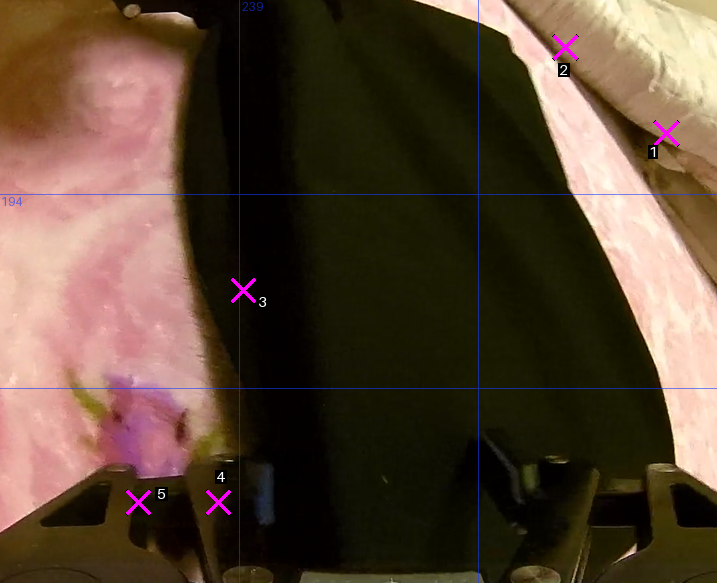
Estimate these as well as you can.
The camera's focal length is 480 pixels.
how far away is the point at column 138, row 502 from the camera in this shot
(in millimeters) 73
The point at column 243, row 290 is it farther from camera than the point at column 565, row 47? No.
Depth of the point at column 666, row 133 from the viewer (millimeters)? 560
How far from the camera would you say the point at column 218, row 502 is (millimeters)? 75
